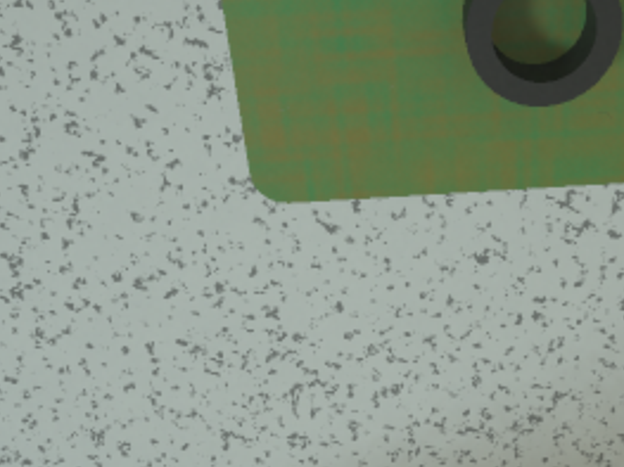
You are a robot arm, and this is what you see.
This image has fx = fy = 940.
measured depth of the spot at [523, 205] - 32.9 cm
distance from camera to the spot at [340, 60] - 31.1 cm
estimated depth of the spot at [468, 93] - 31.2 cm
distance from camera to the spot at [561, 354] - 35.7 cm
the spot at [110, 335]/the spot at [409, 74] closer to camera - the spot at [409, 74]
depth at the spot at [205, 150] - 33.0 cm
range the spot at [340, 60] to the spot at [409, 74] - 2.3 cm
